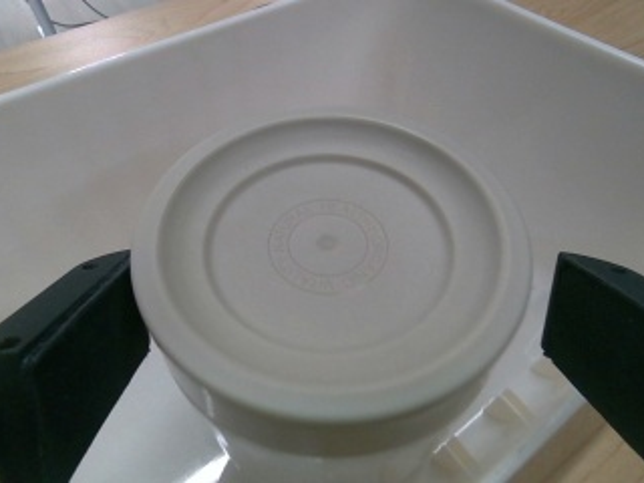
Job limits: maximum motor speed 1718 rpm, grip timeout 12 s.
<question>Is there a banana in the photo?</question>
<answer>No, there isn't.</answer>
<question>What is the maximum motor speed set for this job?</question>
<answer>1718 rpm</answer>
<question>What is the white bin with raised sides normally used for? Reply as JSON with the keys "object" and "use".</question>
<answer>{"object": "white bin", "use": "holding or storing items"}</answer>
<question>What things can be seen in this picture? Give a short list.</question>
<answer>A round lidded container, a white tray or bin, black gripper fingers, a wooden surface</answer>
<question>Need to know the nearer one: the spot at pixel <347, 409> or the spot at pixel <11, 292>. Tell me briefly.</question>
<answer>The spot at pixel <347, 409> is the nearer one.</answer>
